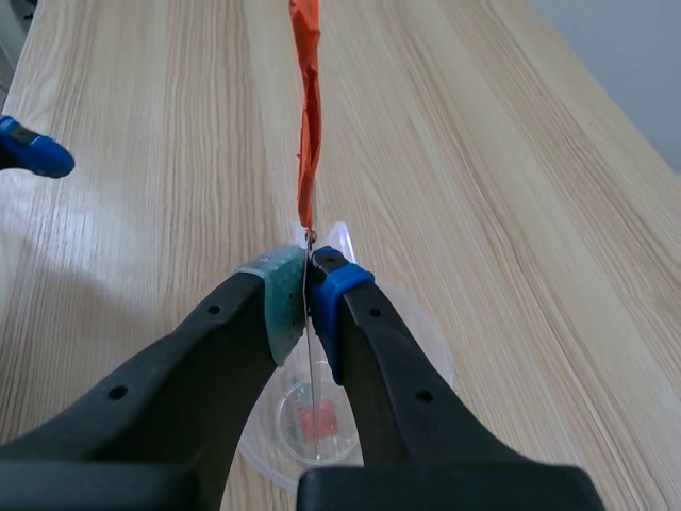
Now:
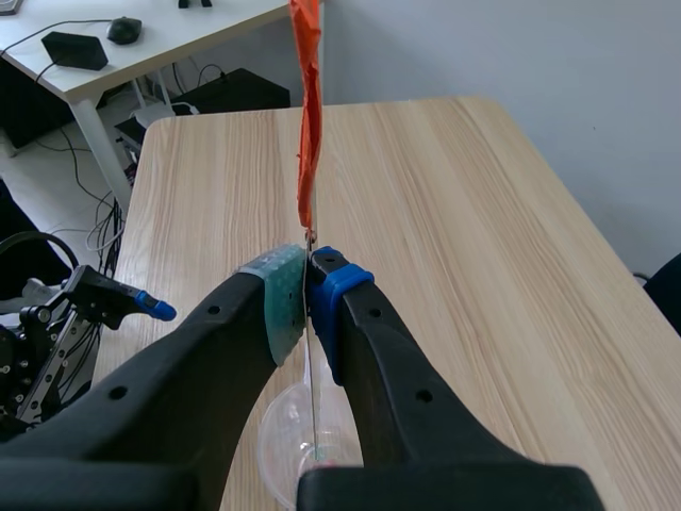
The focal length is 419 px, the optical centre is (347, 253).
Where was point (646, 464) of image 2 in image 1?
out of view
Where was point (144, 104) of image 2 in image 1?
out of view
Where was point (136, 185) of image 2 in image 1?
[35, 25]
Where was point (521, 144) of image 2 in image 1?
[545, 32]
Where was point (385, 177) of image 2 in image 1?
[384, 50]
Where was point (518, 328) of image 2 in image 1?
[560, 236]
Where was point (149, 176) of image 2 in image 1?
[55, 16]
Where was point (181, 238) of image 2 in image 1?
[101, 99]
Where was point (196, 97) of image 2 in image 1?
out of view
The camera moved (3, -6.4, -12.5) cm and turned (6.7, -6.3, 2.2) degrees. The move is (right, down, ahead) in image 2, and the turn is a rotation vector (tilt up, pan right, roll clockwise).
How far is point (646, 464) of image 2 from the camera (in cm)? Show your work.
Same point in image 1: out of view, so can't triangulate
Estimated depth ≈ 36.2 cm
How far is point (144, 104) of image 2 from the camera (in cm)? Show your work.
Same point in image 1: out of view, so can't triangulate
Estimated depth ≈ 115.8 cm
